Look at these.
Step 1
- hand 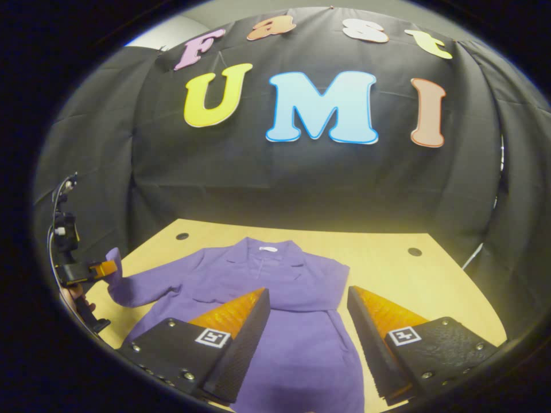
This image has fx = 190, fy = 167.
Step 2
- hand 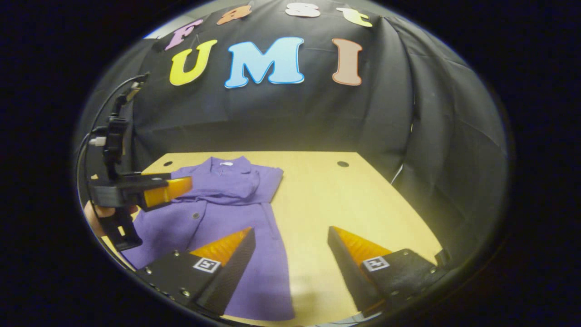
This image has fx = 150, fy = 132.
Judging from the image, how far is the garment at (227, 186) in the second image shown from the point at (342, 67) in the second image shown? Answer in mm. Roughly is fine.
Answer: ~689 millimeters
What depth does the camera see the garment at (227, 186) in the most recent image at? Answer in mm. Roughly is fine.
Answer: It's about 340 millimeters away.
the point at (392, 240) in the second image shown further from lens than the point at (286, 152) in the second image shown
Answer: no
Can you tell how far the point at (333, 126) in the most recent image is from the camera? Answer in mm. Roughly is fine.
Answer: It's roughly 645 millimeters from the lens.
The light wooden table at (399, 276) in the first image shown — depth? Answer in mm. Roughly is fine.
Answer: The camera is 362 millimeters from the light wooden table at (399, 276) in the first image shown.
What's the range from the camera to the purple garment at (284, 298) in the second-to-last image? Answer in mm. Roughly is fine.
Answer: Roughly 335 millimeters.
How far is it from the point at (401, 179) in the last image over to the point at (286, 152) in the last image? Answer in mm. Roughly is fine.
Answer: They're about 637 millimeters apart.
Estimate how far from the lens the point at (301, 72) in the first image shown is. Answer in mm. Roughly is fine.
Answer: 456 millimeters, roughly.
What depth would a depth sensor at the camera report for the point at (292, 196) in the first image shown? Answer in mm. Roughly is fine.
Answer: About 622 millimeters.
